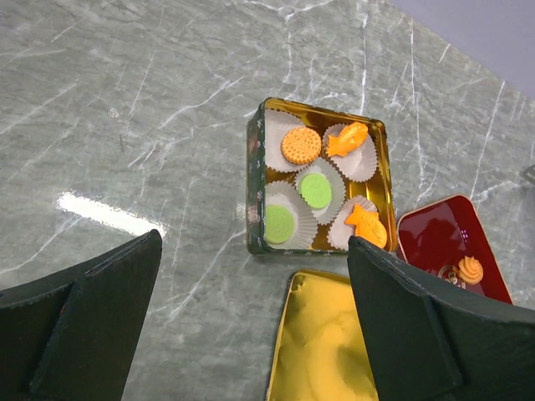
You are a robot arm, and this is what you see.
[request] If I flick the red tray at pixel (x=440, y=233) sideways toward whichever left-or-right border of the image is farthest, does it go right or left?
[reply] Left
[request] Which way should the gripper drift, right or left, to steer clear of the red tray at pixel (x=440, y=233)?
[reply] Left
